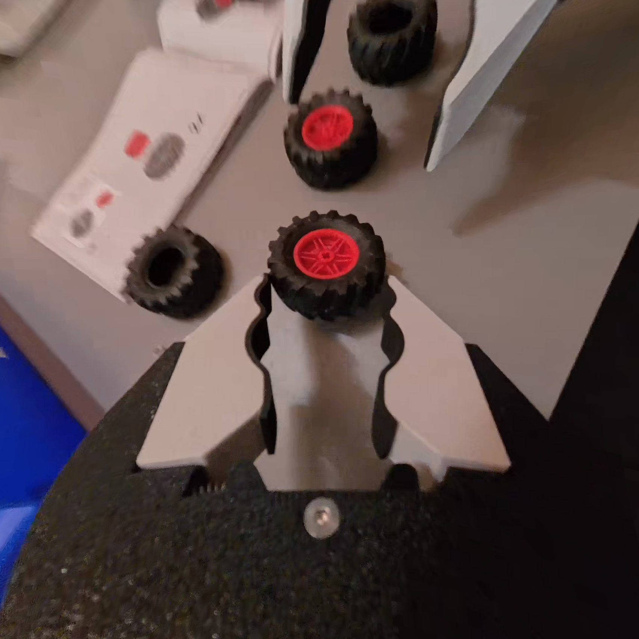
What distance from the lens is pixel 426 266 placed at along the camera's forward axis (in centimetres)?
16.4

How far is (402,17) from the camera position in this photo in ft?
0.622

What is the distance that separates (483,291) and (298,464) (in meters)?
0.130

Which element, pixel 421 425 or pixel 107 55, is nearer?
pixel 421 425

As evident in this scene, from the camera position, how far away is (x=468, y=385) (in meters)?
0.079

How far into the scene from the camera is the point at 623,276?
0.143 meters

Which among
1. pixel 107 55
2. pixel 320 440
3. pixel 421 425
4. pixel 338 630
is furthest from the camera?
pixel 107 55

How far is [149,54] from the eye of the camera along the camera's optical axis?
0.827ft

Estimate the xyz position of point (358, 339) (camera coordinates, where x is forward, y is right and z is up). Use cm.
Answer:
(16.5, 2.1, -1.1)

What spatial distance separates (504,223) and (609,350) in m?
0.078

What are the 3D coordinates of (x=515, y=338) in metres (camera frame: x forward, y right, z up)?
(0.144, 0.095, -0.009)

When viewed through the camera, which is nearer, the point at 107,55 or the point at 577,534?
the point at 577,534

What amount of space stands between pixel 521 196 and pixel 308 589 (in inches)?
7.51

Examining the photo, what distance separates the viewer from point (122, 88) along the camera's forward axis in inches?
10.06

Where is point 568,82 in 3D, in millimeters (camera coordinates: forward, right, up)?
(166, 143, 136)

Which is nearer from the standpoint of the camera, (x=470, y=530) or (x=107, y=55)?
(x=470, y=530)

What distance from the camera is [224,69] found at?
0.231 metres

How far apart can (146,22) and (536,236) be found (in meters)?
0.394

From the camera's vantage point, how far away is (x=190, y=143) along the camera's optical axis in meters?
0.224

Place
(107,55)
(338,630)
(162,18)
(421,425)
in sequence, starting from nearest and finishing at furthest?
(338,630), (421,425), (162,18), (107,55)

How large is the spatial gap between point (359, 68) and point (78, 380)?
0.280 metres

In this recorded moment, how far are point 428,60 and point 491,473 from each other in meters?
0.242

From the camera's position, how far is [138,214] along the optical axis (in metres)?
0.225
